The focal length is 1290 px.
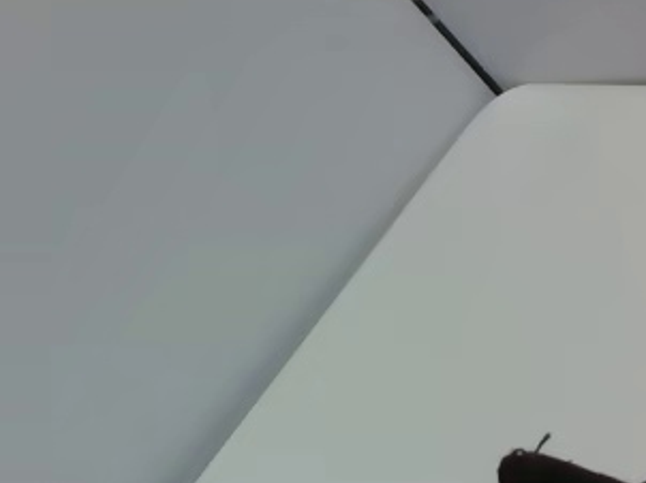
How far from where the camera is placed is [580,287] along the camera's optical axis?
0.604 metres

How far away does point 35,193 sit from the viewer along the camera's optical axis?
630 millimetres

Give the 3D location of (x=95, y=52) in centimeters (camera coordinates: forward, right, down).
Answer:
(63.7, -11.2, -9.3)

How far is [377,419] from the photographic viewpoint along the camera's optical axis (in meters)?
0.640

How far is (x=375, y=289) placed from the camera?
2.371 feet

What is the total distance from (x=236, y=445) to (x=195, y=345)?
63mm

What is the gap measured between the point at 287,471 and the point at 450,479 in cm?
11.6

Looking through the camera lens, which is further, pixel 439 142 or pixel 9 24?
pixel 439 142

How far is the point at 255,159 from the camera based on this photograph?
69.9cm

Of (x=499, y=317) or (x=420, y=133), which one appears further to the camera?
(x=420, y=133)

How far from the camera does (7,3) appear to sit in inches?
23.89

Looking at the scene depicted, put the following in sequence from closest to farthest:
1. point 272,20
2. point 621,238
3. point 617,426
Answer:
point 617,426 < point 621,238 < point 272,20

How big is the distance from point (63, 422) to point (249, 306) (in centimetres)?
12.2

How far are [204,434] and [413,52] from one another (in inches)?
9.68

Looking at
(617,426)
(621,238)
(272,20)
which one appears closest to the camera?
(617,426)

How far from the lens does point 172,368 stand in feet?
2.266

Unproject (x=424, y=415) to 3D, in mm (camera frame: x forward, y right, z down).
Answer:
(617, 48, 83)

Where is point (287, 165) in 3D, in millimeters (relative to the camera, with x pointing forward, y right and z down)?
(711, -19, -42)

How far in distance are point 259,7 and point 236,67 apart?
33mm

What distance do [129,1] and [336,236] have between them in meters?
0.182

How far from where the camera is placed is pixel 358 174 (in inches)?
29.05

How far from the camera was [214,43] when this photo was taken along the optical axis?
0.674 m

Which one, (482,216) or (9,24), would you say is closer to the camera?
(9,24)
